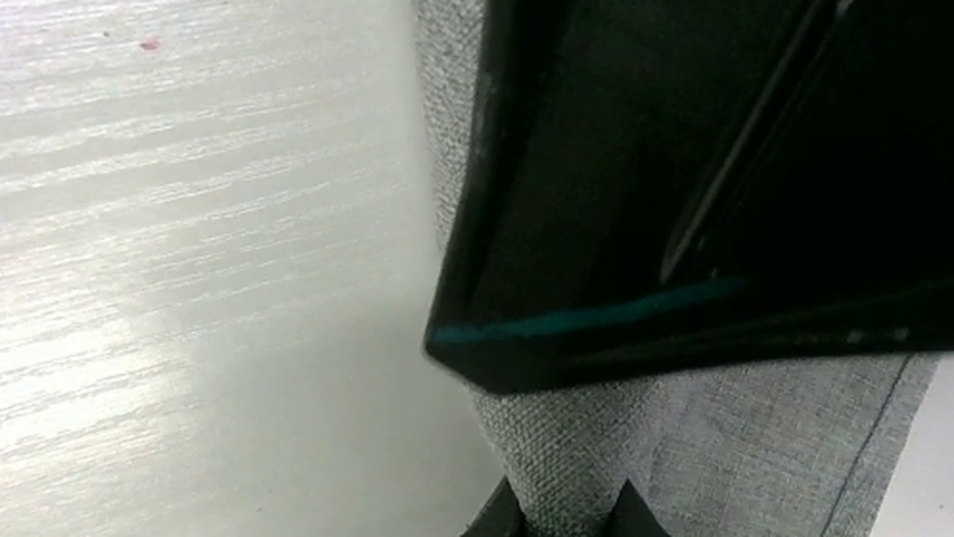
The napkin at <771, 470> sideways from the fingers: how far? Right: 4.9 centimeters.
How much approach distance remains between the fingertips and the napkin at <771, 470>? About 1.8 centimeters.
